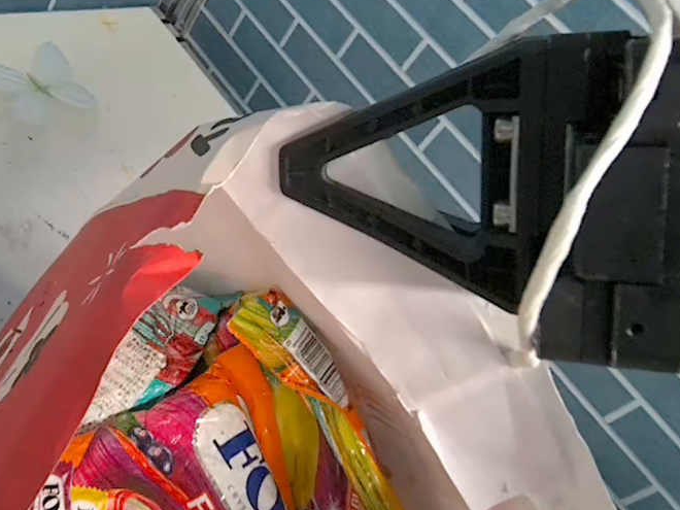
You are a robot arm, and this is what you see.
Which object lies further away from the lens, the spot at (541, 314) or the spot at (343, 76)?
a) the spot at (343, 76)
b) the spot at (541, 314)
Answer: a) the spot at (343, 76)
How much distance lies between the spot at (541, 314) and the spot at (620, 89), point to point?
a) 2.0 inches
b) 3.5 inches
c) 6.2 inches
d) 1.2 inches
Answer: a) 2.0 inches
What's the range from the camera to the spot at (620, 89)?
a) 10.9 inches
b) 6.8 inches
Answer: b) 6.8 inches
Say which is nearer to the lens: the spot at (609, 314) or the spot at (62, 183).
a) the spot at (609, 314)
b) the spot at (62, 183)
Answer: a) the spot at (609, 314)
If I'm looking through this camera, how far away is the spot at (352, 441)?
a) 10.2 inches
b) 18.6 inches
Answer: a) 10.2 inches
